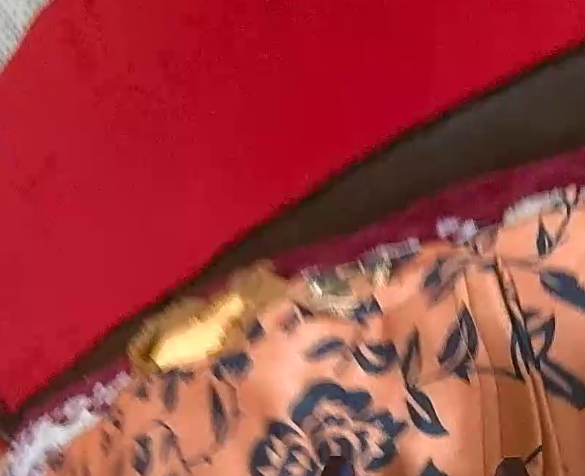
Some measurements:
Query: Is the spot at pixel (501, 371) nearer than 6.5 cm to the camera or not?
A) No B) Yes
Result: A
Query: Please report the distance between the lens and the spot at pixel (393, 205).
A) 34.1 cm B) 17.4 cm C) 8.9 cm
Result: A
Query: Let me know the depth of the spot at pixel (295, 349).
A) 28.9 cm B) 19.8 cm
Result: B
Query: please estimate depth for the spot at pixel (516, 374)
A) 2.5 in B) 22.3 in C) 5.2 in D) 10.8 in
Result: C
